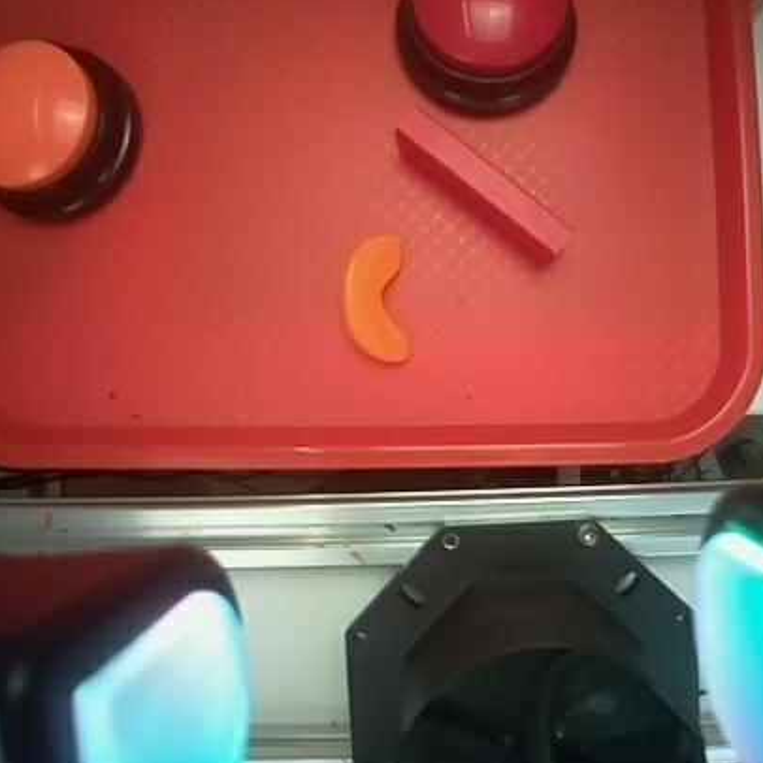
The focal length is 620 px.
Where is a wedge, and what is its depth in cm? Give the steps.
Location: (377, 298)
Opposite edges: (370, 240), (378, 361)
Apparent size = √((378 - 370)² + (361 - 240)²) = 121 px
True size ≈ 5.7 cm
Depth = focal length · true size / apparent size = 620 · 5.7 / 121 = 29.2 cm
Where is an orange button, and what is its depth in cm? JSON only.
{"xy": [40, 121], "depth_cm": 26.5}
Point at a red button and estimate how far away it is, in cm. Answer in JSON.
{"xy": [488, 10], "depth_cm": 27.5}
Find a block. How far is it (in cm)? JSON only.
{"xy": [481, 187], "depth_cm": 28.1}
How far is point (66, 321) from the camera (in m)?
0.297
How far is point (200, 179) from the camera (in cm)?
30.0
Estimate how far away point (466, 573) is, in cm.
27.7
